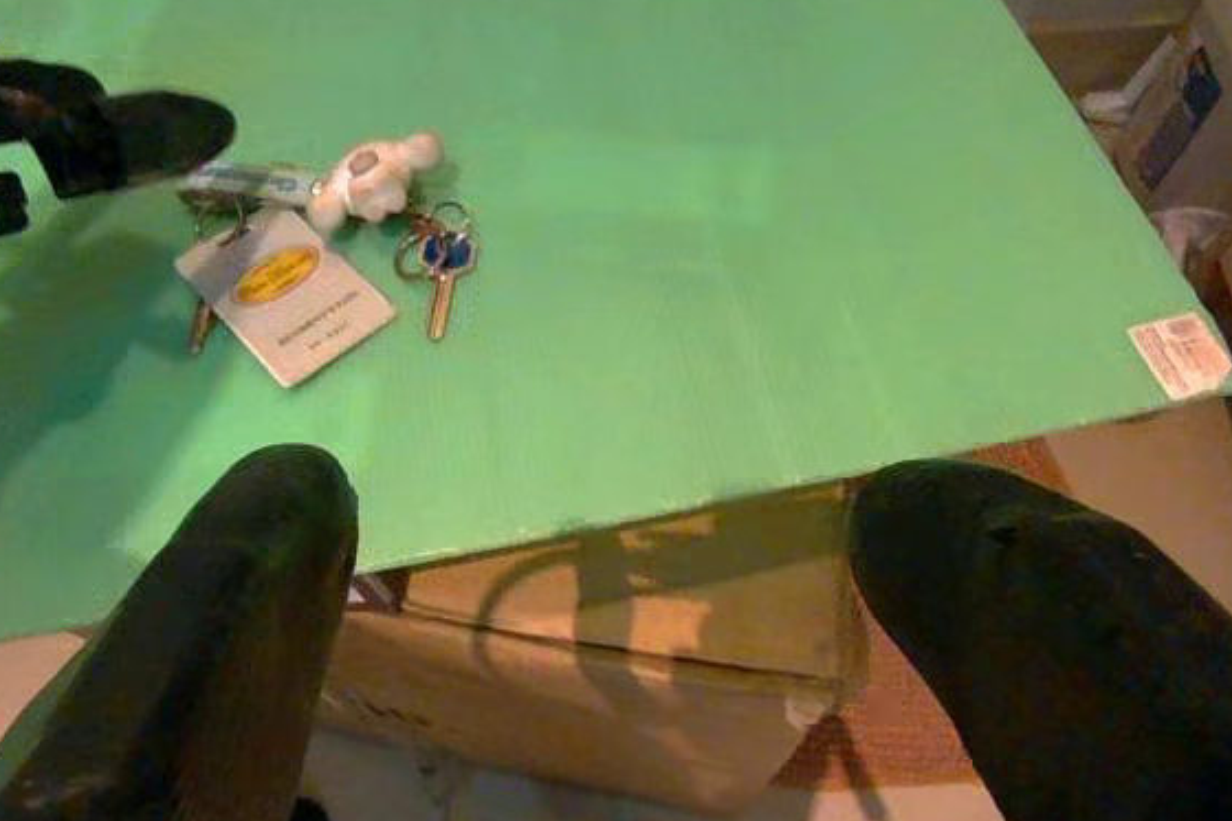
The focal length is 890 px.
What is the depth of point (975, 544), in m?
0.08
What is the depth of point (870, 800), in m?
0.72
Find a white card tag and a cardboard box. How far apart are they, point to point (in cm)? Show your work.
White card tag: pixel (293, 300), depth ≈ 33.1 cm
Cardboard box: pixel (661, 661), depth ≈ 30.2 cm
Difference in the image plane ≈ 18.5 cm
Depth difference = 33.1 - 30.2 = 2.9 cm
Distance = sqrt(difference in the image plane^2 + depth difference^2) = sqrt(18.5^2 + 2.9^2) = 18.7 cm
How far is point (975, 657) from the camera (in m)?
0.08
